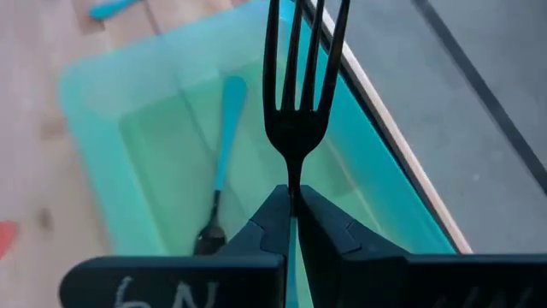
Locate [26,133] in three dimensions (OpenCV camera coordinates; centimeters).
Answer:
(-22.1, -1.6, 24.6)

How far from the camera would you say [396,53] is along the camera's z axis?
1371mm

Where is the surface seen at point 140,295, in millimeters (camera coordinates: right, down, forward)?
(-16, 17, 33)

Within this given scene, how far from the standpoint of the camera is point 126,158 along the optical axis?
0.25 m

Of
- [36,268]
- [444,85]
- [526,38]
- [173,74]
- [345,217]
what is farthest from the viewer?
[526,38]

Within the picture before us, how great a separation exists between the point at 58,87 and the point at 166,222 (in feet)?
0.55

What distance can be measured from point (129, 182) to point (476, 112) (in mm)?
1541

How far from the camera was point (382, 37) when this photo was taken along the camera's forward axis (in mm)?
1394

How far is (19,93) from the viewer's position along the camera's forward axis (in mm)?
257

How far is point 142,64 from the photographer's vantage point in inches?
10.83

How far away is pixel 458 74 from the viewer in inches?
53.58

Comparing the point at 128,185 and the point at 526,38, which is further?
the point at 526,38

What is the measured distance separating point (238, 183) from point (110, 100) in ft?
0.48

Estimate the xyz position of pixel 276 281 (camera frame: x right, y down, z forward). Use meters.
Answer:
(0.001, 0.016, 0.033)

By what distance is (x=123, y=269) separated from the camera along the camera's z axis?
3.3 cm

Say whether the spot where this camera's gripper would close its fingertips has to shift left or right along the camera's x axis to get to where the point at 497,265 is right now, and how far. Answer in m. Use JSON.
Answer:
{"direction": "right", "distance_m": 0.018}

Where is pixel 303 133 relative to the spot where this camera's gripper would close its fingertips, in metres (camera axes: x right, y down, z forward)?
(0.000, -0.025, -0.016)

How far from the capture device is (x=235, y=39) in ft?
0.94

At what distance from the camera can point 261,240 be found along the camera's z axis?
0.06m

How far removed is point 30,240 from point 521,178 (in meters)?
1.64

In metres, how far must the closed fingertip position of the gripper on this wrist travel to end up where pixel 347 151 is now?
0.16

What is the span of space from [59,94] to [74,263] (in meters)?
0.15

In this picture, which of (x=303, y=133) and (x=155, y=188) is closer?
(x=303, y=133)

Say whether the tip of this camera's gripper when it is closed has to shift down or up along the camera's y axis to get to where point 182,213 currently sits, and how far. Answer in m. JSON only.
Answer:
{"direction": "down", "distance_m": 0.034}

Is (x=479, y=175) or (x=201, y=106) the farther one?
(x=479, y=175)

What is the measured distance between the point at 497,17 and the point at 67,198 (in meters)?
2.00

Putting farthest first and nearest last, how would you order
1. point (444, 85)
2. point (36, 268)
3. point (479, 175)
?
1. point (444, 85)
2. point (479, 175)
3. point (36, 268)
